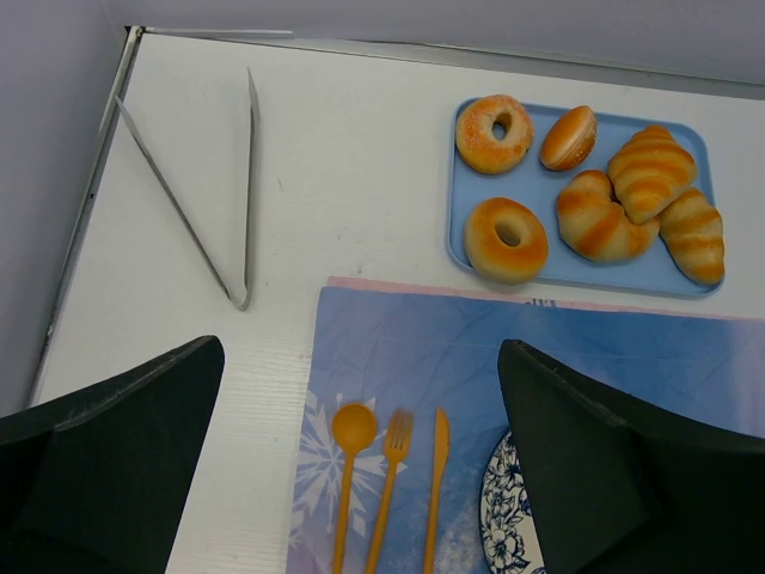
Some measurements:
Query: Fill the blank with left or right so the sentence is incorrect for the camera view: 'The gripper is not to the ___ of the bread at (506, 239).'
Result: Left.
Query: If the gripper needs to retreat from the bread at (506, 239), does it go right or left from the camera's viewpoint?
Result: Left.
